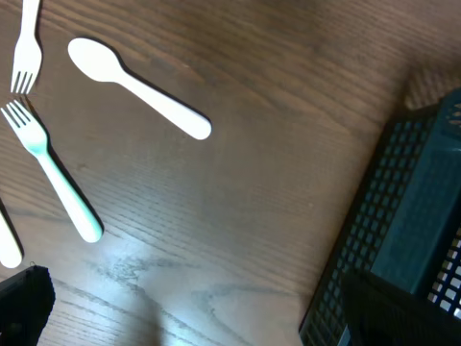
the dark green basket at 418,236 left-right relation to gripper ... right
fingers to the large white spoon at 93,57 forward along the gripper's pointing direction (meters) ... 0.257
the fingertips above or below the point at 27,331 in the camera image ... above
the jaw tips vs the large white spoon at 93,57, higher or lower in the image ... lower
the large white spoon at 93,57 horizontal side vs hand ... left
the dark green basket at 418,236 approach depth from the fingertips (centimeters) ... 19.5
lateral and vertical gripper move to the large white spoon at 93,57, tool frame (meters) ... 0.098 left, then 0.040 up
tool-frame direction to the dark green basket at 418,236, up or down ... down
